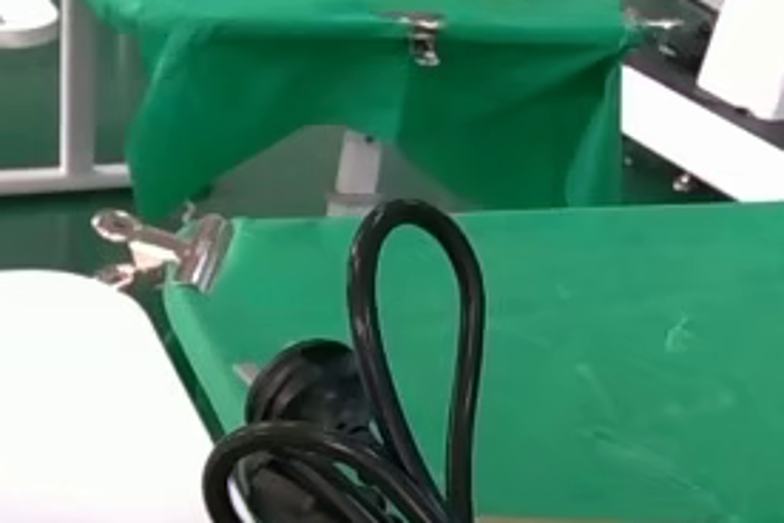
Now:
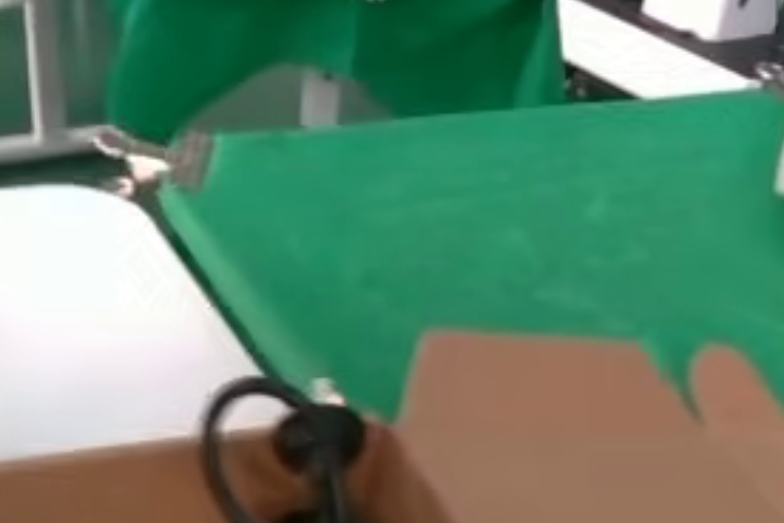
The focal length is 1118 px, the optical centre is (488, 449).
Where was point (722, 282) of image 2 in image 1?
out of view
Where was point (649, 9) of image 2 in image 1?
[704, 83]
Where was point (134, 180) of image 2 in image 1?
[136, 269]
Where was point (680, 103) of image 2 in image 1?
[767, 210]
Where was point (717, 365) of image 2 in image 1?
out of view
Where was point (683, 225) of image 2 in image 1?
[773, 365]
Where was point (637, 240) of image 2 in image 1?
[721, 381]
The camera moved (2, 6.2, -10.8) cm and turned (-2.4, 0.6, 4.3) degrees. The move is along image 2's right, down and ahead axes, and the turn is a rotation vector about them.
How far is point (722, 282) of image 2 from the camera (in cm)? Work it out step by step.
Match in image 1: out of view, so can't triangulate
Depth by eye ≈ 67.5 cm
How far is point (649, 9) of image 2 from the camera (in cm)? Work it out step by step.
Match in image 1: (704, 83)
Lens distortion: small
Corrected for the turn = (704, 83) rotated by (2.4, -0.6, -4.3) degrees = (665, 16)
Parallax in x = 665 − 649 = 16 px
Pixels from centre = 665 − 488 = 177 px
Depth = (focal length × move right − pixels from centre × move ahead) / parallax = (1118 × 2 − 177 × (-10.8)) / 16 = (2236 − (-1911.6)) / 16 = 4147.6 / 16 = 259.2 cm
